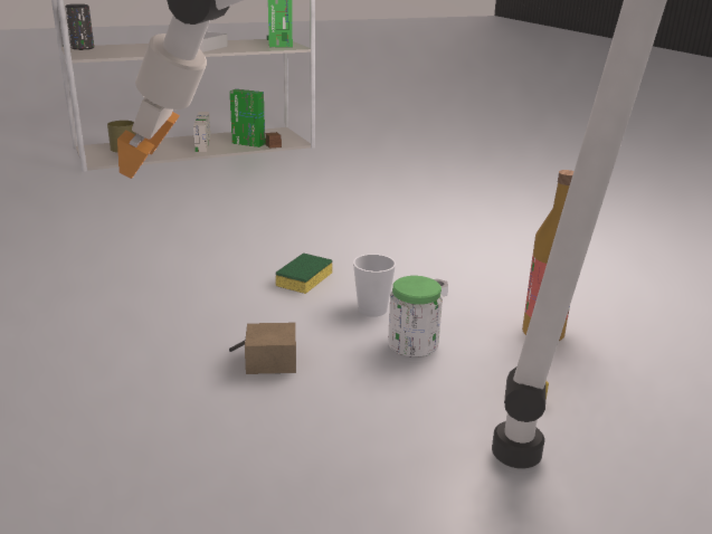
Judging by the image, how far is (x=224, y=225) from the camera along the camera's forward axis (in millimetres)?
1732

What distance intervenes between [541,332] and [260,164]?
1.438 m

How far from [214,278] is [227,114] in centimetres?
142.1

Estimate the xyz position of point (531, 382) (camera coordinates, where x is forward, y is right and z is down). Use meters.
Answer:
(0.924, 0.225, 0.149)

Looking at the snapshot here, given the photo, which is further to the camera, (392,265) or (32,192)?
(32,192)

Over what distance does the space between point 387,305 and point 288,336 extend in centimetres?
25.1

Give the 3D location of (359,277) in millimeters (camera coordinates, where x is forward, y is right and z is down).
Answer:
(1309, 6, 19)

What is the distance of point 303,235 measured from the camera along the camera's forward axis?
1687 millimetres

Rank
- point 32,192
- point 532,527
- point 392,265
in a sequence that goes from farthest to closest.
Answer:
point 32,192
point 392,265
point 532,527

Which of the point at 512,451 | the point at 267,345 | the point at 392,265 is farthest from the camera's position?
the point at 392,265

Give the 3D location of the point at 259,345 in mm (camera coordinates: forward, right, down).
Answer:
(1138, -152, 125)

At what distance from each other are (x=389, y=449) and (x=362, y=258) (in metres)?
0.445

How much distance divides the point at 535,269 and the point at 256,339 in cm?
48.8

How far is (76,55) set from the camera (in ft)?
6.630

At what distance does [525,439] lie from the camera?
964mm

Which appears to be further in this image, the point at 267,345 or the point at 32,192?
the point at 32,192

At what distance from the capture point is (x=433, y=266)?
60.93 inches

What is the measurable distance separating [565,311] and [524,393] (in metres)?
0.124

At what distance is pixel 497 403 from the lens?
1103 mm

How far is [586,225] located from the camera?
0.824 m

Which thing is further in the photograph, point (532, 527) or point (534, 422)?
point (534, 422)

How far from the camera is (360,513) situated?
2.920ft

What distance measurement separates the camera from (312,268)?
1449 millimetres
